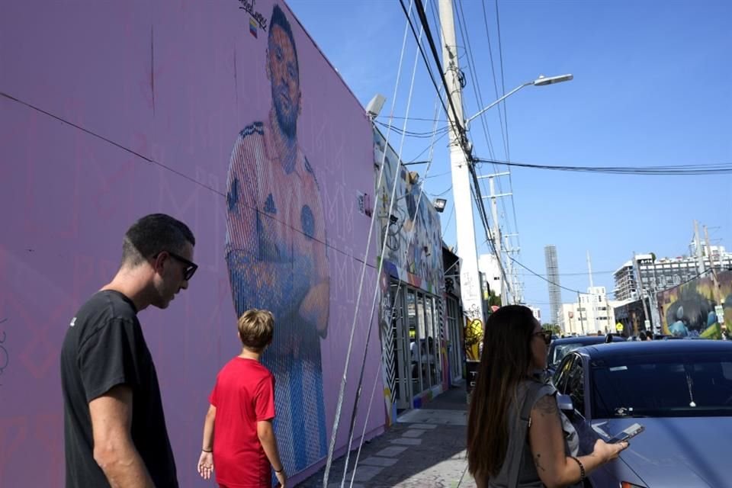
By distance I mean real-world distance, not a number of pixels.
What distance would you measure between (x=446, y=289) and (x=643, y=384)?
1384 centimetres

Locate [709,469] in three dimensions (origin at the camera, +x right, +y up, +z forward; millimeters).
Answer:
(1907, -1251, 3018)

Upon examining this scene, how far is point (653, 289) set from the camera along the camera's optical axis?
67.2 metres

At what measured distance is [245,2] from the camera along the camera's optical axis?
234 inches

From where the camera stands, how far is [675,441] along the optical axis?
3.40 m

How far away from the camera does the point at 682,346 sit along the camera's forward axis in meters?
4.66

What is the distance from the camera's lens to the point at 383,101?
10.6m

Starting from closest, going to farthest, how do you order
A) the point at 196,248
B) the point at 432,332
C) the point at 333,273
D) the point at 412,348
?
the point at 196,248 < the point at 333,273 < the point at 412,348 < the point at 432,332

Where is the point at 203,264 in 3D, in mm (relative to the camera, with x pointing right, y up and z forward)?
(-1403, -174, 4684)

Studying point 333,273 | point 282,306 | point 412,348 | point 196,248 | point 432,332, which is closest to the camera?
point 196,248

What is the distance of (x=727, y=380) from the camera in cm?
420

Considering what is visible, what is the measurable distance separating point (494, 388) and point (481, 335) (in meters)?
10.6

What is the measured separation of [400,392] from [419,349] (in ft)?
5.69

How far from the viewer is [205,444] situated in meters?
3.40

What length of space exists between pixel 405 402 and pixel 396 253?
3.20 m

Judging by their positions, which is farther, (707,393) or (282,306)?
(282,306)

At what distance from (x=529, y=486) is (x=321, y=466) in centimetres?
512

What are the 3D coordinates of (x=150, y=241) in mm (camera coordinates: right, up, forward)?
(-762, 9, 1922)

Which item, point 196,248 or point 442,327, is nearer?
point 196,248

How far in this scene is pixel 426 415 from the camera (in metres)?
11.1

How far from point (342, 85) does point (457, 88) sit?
4.87 metres

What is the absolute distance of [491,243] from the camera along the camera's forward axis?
2317 cm

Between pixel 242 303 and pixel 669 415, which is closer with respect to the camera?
pixel 669 415
